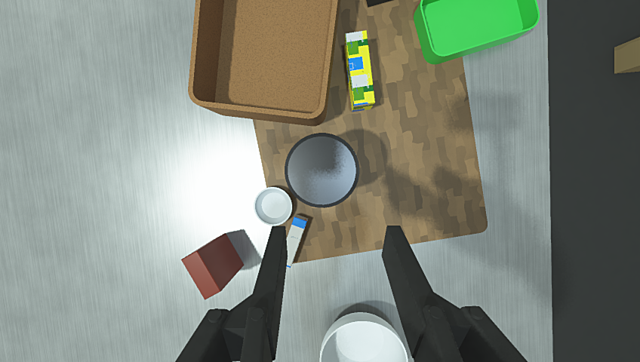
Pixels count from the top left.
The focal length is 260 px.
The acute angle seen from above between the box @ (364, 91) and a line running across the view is 82 deg.
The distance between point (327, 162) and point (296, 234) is 13.9cm.
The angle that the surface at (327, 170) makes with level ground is 0 deg.
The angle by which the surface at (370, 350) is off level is 0 deg.
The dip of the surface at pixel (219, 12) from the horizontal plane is 89 deg.
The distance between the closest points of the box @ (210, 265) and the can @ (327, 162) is 13.3cm.
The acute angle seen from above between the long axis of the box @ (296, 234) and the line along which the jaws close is 71 deg.
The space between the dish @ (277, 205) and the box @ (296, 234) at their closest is 0.6cm.
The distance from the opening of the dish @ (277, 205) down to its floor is 1.0cm.
